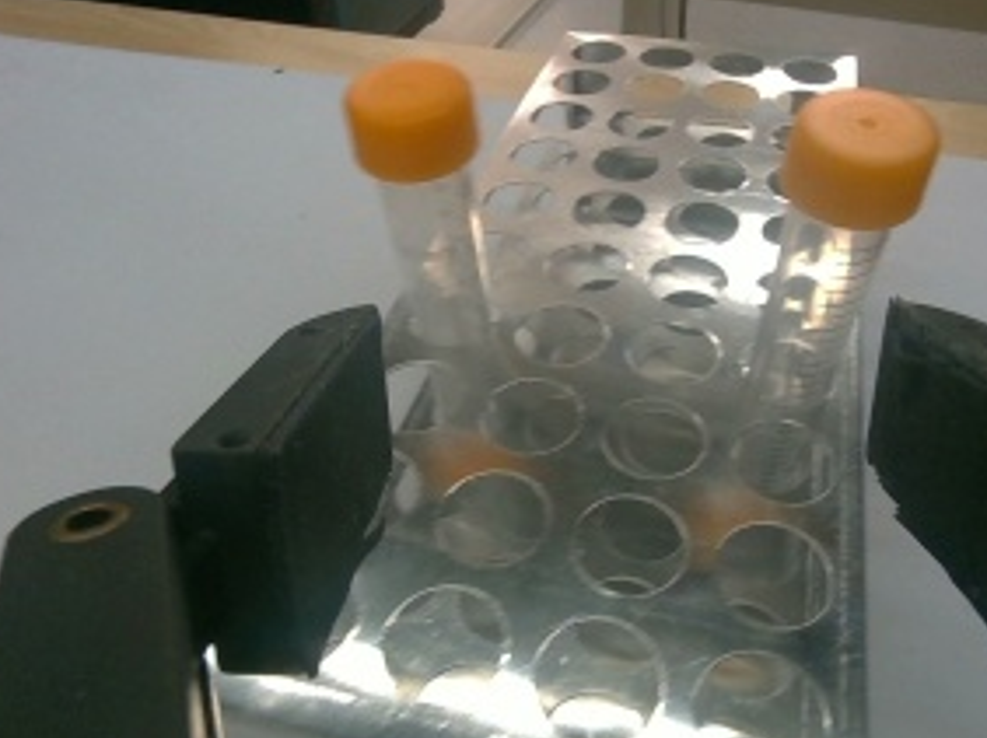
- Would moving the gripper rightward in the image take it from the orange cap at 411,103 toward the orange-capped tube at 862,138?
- Yes.
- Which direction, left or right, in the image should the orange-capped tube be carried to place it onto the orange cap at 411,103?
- Left.
